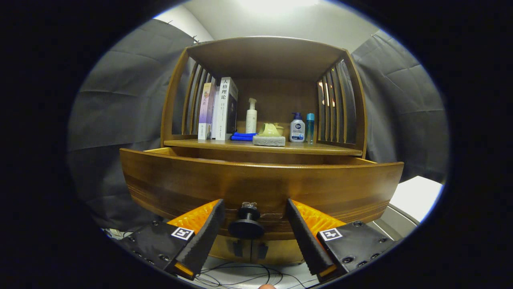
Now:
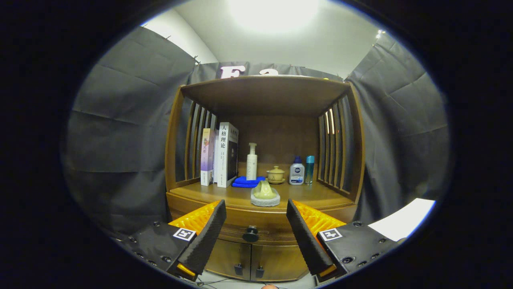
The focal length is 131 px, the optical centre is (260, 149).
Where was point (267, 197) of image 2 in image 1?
[272, 135]
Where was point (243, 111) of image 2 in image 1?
[244, 73]
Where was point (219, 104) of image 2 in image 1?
[220, 66]
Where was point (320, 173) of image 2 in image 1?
[320, 134]
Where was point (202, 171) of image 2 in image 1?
[201, 124]
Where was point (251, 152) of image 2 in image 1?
[251, 108]
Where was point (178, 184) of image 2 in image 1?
[174, 136]
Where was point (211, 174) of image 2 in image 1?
[209, 127]
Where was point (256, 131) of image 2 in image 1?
[256, 92]
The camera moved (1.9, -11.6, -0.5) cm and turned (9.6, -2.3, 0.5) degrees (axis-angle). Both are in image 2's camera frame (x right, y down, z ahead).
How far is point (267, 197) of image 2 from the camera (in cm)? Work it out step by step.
In image 1: (272, 135)
Lens distortion: too large to triangulate
Depth ~ 29.0 cm
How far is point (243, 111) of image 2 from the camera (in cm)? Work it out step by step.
In image 1: (244, 73)
Lens distortion: too large to triangulate
Depth ~ 59.8 cm
